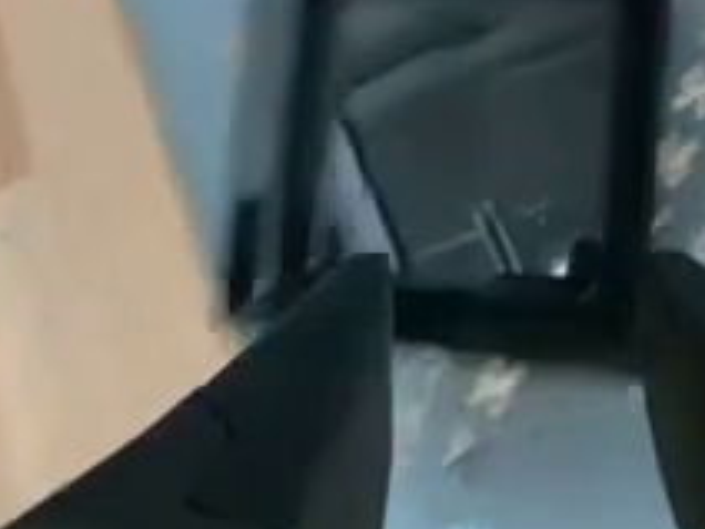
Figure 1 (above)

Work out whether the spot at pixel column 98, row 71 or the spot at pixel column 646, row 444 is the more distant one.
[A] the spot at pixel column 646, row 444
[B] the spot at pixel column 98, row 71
B
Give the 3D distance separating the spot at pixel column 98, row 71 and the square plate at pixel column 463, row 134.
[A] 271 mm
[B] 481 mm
A
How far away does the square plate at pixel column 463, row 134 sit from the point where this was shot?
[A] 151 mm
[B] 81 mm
A
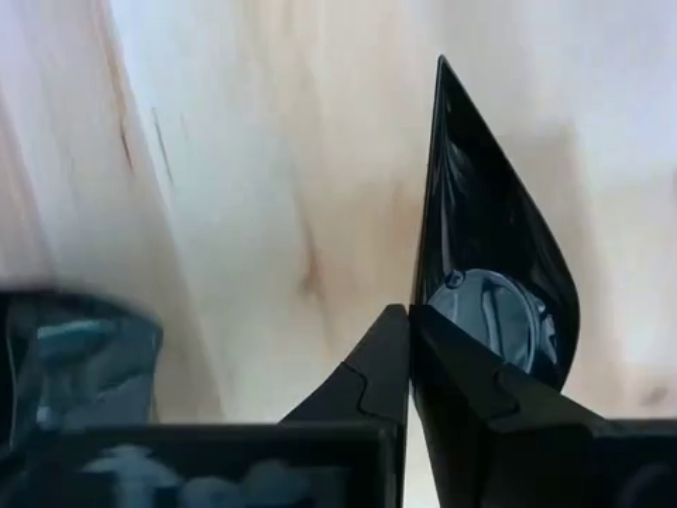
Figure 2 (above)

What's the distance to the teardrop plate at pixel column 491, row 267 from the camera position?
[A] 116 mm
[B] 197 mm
A
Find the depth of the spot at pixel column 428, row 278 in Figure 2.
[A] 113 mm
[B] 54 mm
A
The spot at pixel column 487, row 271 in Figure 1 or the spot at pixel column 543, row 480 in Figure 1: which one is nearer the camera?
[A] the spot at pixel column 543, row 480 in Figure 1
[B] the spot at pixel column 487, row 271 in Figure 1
B
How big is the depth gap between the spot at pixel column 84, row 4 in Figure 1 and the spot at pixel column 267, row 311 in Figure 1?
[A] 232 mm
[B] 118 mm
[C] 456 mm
A
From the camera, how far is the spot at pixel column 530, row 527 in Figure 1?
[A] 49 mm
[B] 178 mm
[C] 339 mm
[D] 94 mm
B
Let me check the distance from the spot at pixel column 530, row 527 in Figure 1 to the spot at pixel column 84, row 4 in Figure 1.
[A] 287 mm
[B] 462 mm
A
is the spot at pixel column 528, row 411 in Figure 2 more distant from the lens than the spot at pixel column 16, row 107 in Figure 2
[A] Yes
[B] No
B
